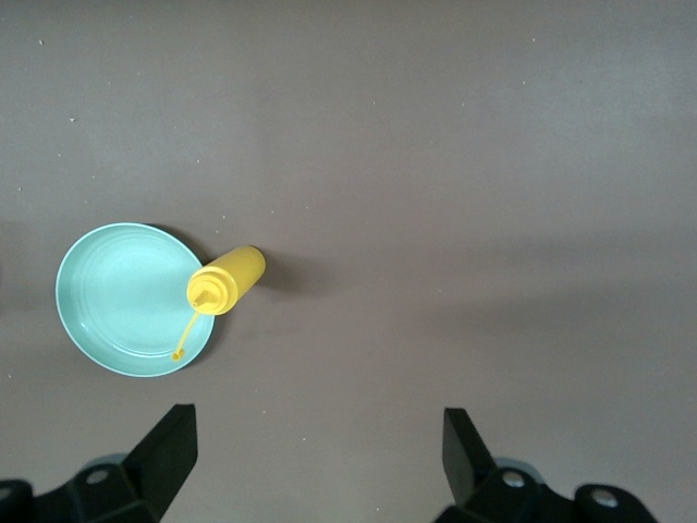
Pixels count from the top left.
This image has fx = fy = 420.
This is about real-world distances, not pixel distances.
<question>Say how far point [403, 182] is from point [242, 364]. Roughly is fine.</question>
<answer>315 mm</answer>
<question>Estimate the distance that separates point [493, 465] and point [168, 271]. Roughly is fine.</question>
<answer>497 mm</answer>
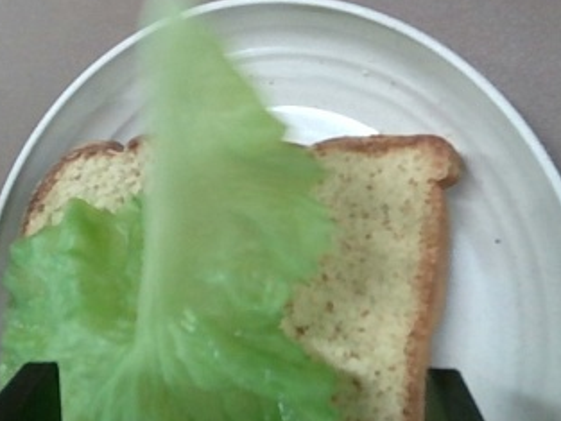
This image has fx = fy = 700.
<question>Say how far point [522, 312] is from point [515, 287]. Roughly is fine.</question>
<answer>7 mm</answer>
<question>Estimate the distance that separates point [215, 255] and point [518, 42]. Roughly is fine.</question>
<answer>111 mm</answer>
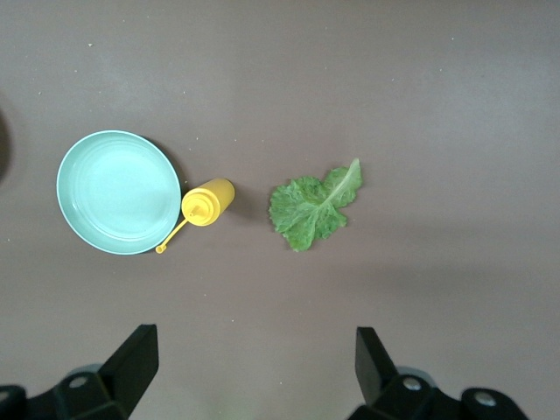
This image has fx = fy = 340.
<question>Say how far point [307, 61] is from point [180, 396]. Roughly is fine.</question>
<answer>633 mm</answer>
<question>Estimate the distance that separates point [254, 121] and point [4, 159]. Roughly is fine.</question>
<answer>415 mm</answer>
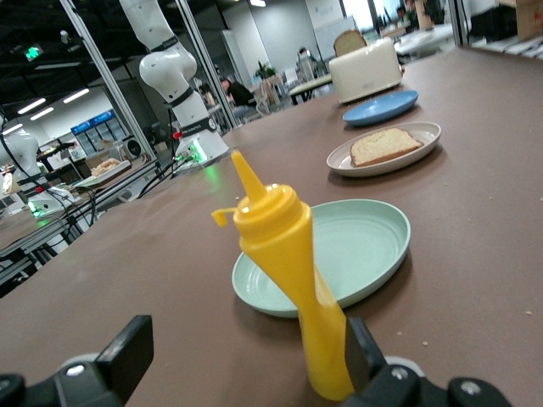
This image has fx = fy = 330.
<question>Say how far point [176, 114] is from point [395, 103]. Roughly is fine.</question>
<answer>724 mm</answer>
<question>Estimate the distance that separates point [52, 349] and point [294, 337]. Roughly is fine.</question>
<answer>346 mm</answer>
